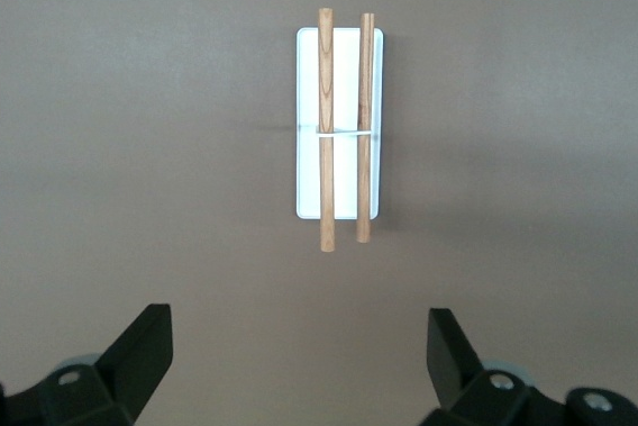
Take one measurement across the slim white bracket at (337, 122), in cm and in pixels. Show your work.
Real size ≈ 23.6 cm
Edges: (335, 219), (340, 29)
Size in pixels = √((340 - 335)² + (219 - 29)²) = 190 px
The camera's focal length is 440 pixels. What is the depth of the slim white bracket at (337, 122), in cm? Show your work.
Distance from the camera = focal length · real size / size in pixels = 440 · 23.6 / 190 = 54.7 cm
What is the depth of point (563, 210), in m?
0.574
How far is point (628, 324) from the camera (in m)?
0.596
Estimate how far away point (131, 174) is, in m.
0.567
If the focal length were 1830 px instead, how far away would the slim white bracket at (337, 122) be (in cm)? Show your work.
Distance from the camera = focal length · real size / size in pixels = 1830 · 23.6 / 190 = 227.3 cm
